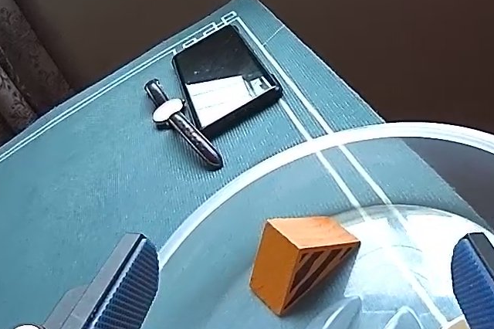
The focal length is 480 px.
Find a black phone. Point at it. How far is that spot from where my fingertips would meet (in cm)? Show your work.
Where the fingertips would meet: at (312, 243), depth ≈ 12.9 cm
Black phone: at (225, 82), depth ≈ 40.9 cm
Forward = object depth − fingertip depth = 40.9 − 12.9 = 28.0 cm
Right of the fingertips ≈ -7.2 cm
Down from the fingertips ≈ -6.3 cm
Total distance = √(forward² + right² + down²) = √(28.0² + (-7.2)² + (-6.3)²) = 29.6 cm
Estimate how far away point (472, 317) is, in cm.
9.9
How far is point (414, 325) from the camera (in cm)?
19.2
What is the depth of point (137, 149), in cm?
39.5
